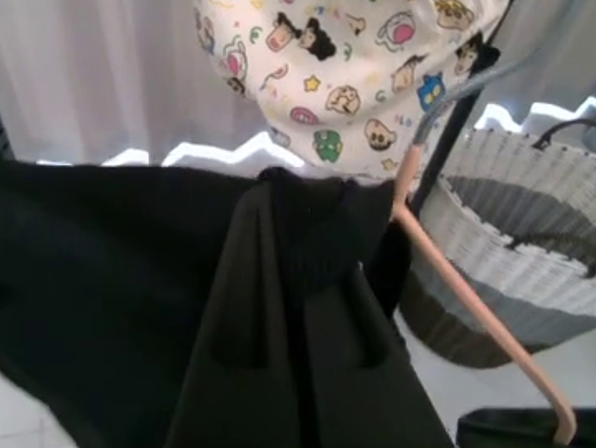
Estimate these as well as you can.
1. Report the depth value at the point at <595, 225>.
Approx. 124.0 cm
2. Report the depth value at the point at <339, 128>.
Approx. 73.5 cm
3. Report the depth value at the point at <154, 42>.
Approx. 125.5 cm
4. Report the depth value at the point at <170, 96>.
Approx. 140.8 cm
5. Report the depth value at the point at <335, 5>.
Approx. 64.3 cm
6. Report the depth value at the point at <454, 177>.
Approx. 127.5 cm
